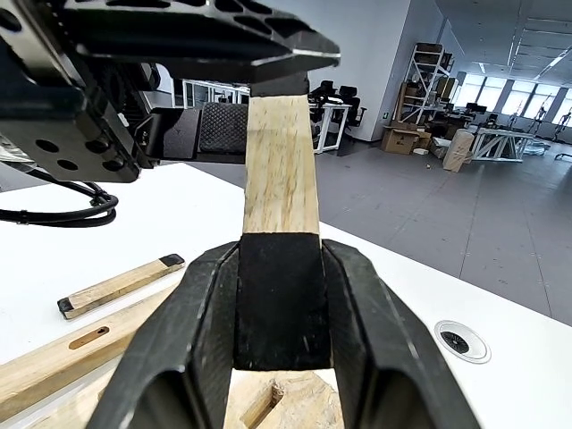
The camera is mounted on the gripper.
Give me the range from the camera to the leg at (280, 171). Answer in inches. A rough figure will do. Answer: About 4 inches.
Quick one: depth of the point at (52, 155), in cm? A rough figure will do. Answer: Roughly 9 centimetres.
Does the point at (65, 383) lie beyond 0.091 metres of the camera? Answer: yes
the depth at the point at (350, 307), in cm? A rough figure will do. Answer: 6 centimetres or so.
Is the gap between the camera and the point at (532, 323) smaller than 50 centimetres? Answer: yes
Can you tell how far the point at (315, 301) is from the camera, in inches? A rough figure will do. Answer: 3 inches, roughly.
